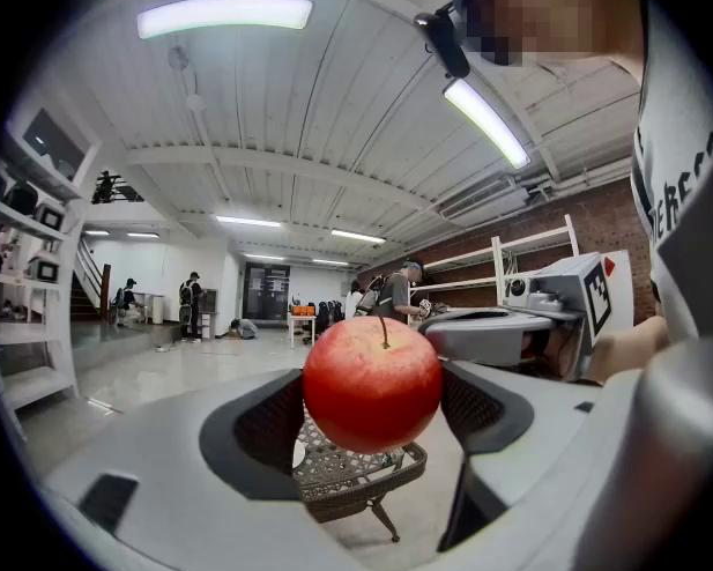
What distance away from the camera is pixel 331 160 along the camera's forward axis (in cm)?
190.9

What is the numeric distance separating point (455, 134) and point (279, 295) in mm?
6098

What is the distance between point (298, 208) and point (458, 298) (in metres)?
3.559

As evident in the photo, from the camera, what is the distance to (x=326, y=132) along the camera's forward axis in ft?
4.879

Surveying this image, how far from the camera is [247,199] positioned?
105.01 inches

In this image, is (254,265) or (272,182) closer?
(272,182)

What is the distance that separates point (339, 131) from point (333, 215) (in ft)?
6.390

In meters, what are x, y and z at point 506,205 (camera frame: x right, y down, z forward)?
(2.208, -1.189, 1.898)

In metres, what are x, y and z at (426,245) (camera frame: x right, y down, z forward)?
(1.714, -0.975, 3.966)

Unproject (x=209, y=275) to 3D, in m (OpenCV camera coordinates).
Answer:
(-3.743, -0.233, 3.705)

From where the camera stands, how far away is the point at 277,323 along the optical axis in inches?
224.70

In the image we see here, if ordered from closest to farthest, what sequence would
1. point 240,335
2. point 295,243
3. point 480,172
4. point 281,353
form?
point 480,172, point 281,353, point 240,335, point 295,243

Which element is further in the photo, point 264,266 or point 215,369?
point 264,266

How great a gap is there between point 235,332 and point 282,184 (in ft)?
13.107

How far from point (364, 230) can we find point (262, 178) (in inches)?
99.15

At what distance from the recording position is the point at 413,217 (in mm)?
3070

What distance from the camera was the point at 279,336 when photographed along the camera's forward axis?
4.661 meters

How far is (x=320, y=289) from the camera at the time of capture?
19.546ft

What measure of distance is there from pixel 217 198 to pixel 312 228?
2.085 meters

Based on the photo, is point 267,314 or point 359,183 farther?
point 267,314

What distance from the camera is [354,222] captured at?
3680 mm

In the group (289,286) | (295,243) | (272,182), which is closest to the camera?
(272,182)

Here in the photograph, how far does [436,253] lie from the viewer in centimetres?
371.4
